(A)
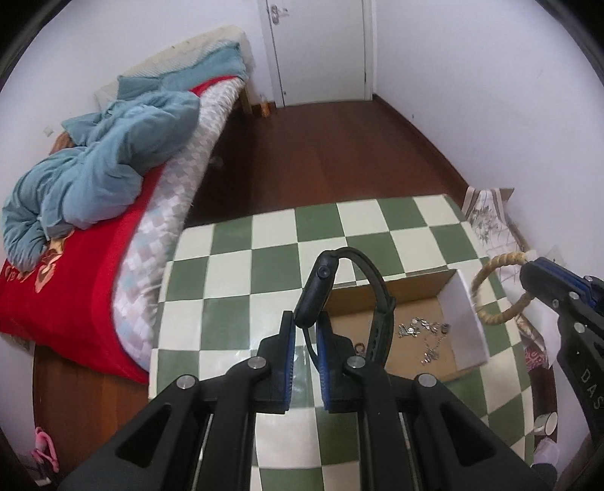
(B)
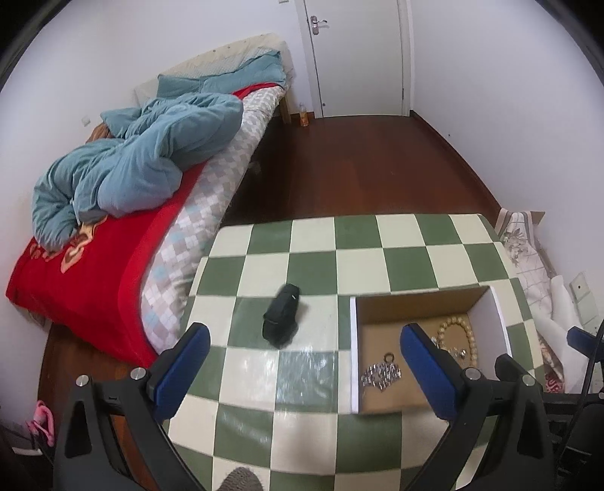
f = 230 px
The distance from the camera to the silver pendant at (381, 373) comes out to 23.9 cm.
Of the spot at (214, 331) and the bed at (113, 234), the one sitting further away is the bed at (113, 234).
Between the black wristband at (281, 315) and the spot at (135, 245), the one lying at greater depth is the spot at (135, 245).
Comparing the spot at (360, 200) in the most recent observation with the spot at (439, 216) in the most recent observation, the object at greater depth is the spot at (360, 200) in the most recent observation.
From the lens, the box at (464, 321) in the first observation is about 21.8 cm away.
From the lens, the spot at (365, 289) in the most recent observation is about 31.7 cm away.
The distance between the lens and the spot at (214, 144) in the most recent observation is 54.2 cm.
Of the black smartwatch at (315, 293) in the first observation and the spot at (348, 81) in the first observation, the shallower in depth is the black smartwatch at (315, 293) in the first observation.
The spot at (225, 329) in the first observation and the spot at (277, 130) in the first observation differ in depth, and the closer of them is the spot at (225, 329) in the first observation.
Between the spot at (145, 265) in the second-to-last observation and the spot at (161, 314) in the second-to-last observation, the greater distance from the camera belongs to the spot at (145, 265) in the second-to-last observation.
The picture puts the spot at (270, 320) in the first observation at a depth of 29.9 cm.
